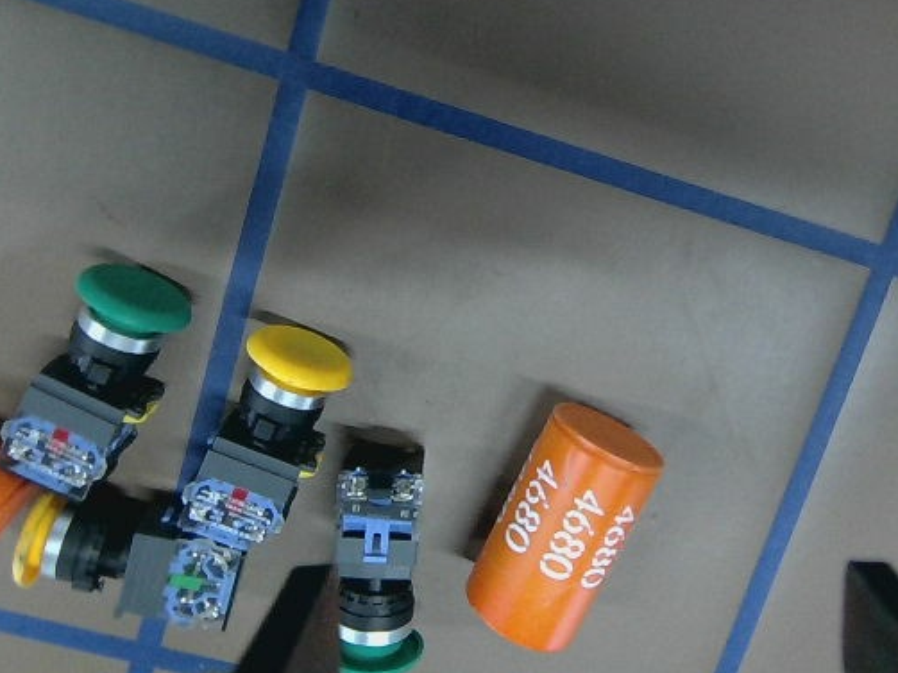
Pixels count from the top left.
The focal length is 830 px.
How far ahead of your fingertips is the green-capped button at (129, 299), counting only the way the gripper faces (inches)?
4.8 inches or so.
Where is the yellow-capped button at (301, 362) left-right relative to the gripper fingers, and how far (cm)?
Probably 9.2 centimeters to the left.
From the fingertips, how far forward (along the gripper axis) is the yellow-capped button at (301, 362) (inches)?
5.0 inches.
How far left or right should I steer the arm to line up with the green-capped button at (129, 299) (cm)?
14.7 centimeters to the left to line up with the green-capped button at (129, 299).
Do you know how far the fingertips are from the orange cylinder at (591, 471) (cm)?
approx 13.0 centimeters
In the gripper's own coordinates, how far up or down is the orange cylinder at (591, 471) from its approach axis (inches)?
The up/down move of the end effector in its own frame that lines it up with the orange cylinder at (591, 471) is 0.9 inches down.
